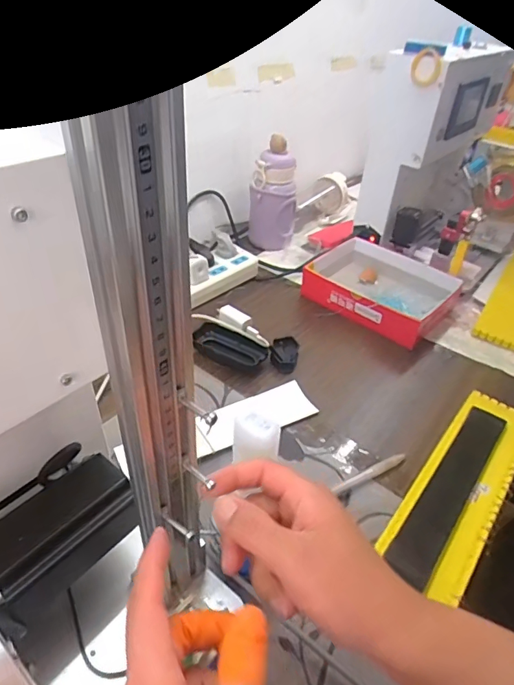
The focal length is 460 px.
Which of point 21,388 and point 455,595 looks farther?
point 455,595

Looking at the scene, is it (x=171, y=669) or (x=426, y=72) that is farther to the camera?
(x=426, y=72)

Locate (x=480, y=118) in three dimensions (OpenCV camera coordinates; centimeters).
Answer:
(41.6, -41.6, 84.8)

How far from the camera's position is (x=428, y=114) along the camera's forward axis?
2.288ft

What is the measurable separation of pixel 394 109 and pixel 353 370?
433 mm

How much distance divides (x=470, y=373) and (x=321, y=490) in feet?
1.507

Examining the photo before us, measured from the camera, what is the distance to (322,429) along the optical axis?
0.559 meters

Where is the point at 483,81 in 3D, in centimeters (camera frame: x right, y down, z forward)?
(40.6, -46.7, 81.6)

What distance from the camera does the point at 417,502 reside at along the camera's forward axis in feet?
1.511

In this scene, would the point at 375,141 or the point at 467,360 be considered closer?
the point at 467,360

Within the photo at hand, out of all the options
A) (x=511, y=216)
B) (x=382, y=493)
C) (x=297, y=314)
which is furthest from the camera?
(x=511, y=216)

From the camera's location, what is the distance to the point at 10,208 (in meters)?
0.227

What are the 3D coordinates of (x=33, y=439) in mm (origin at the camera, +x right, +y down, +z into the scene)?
(-169, 73, 346)

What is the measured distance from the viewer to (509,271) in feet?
2.943

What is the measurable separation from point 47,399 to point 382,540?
1.099 ft

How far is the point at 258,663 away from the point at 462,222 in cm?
72.5

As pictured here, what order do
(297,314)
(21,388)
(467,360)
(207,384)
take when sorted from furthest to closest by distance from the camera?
(297,314), (467,360), (207,384), (21,388)

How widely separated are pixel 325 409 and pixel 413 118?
1.584ft

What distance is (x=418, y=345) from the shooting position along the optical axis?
2.283 feet

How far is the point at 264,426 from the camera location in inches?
12.80

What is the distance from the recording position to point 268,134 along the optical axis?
31.69 inches

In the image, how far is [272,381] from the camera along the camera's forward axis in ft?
2.083

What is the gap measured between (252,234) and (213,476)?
675 mm
